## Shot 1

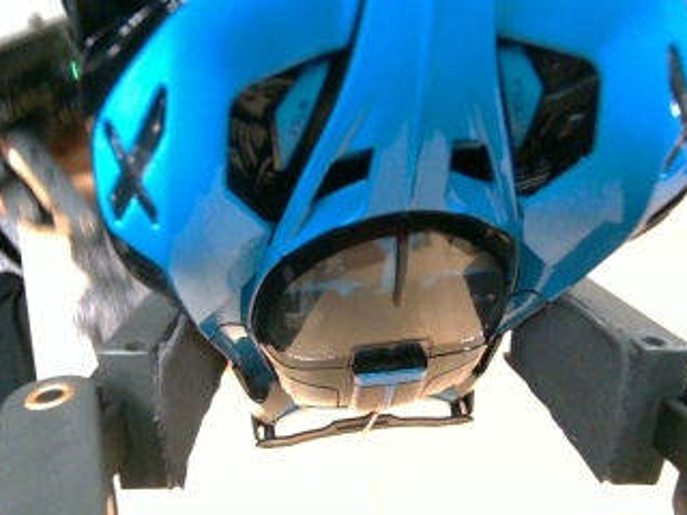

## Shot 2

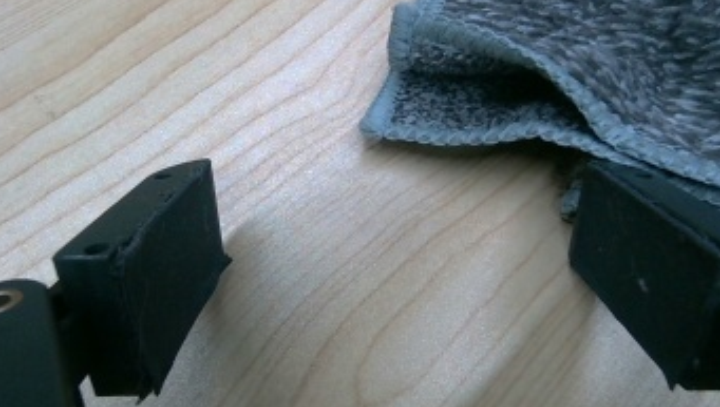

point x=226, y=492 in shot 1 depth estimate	178 millimetres
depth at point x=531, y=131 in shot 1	51 millimetres
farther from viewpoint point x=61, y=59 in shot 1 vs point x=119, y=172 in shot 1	Point x=61, y=59 in shot 1
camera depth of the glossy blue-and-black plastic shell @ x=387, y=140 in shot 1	48 millimetres
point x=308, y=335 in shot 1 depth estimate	68 millimetres
